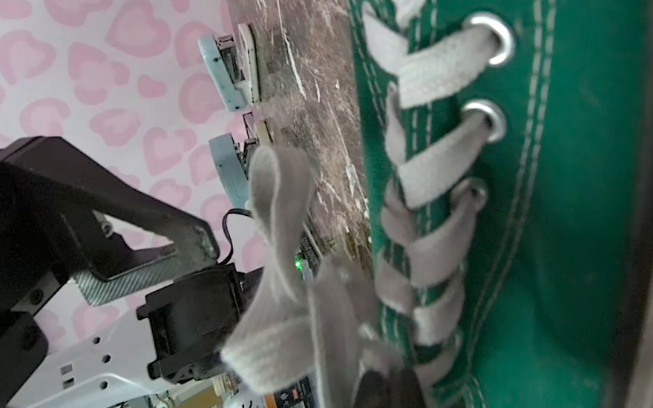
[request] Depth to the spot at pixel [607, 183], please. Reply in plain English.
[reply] 7.1 centimeters from the camera.
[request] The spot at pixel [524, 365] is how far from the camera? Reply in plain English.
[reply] Approximately 11.0 centimeters.
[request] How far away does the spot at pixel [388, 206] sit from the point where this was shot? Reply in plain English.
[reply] I'd estimate 11.0 centimeters.
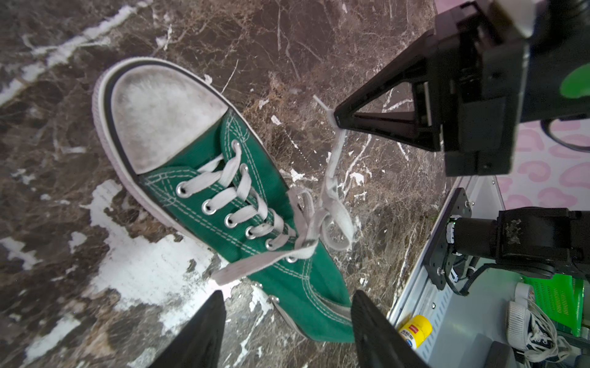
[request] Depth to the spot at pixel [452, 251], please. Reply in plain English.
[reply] 37.7 centimeters from the camera.
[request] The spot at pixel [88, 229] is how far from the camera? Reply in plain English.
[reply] Approximately 13.2 centimeters.
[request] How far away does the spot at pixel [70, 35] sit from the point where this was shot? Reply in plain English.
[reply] I'd estimate 13.1 centimeters.
